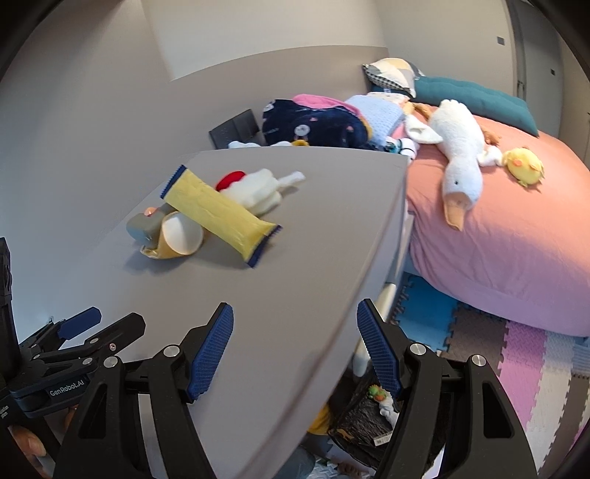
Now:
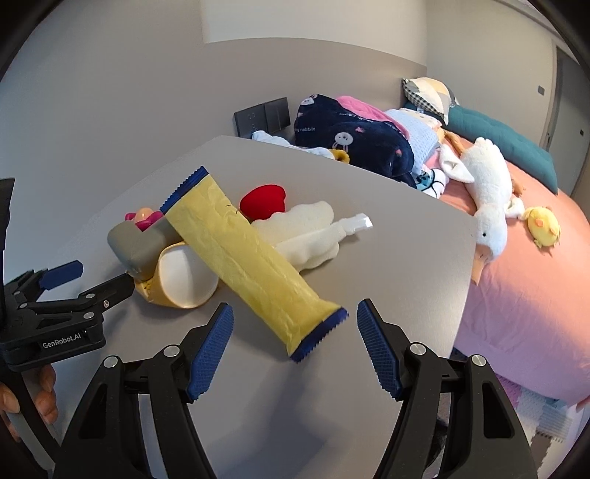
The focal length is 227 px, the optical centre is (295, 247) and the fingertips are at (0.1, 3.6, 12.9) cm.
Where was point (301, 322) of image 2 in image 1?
[247, 234]
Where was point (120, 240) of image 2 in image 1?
[135, 224]
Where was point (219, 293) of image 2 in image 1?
[205, 243]
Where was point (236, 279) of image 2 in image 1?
[207, 219]
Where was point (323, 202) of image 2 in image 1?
[265, 169]
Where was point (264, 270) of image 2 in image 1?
[223, 209]
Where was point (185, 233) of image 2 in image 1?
[176, 204]
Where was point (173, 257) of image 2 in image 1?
[171, 221]
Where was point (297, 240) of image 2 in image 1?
[246, 193]
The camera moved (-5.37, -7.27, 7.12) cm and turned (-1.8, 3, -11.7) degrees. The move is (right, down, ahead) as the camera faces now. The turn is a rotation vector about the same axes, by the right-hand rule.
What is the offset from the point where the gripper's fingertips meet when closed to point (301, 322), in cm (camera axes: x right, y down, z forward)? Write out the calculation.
Match in image 1: (247, 234)
Lens distortion: small
Corrected for the turn = (247, 234) rotated by (1.8, -3, 11.7) degrees = (239, 216)
Disparity in y = 216 − 322 = -106 px
Pixels from centre = 216 − 247 = -31 px
Depth = (focal length × move down − pixels from centre × move ahead) ÷ disparity = (227 × (-7.27) − (-31) × 7.12) ÷ (-106) = (-1650.29 − (-220.72)) ÷ (-106) = -1429.57 ÷ (-106) = 13.5 cm
Right of the camera = (x − centre x) × depth ÷ focal length = (301 − 295) × 13.5 ÷ 227 = 0.4 cm
Down from the camera = (y − centre y) × depth ÷ focal length = (322 − 247) × 13.5 ÷ 227 = 4.5 cm
From the fingertips = (right, down, depth) − fingertips = (0.4, 4.5, 13.5) − (0.1, 3.6, 12.9) = (0.3, 0.9, 0.6) cm
Between the fingers? maybe
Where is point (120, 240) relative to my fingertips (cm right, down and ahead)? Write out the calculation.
Match in image 1: (135, 224)
Lens distortion: too large to triangulate
Estimated depth ≈ 15.3 cm
Right of the camera ≈ -15.1 cm
Down from the camera ≈ -0.6 cm
From the fingertips = (right, down, depth) − fingertips = (-15.1, -0.6, 15.3) − (0.1, 3.6, 12.9) = (-15.2, -4.2, 2.4) cm
Between the fingers? no
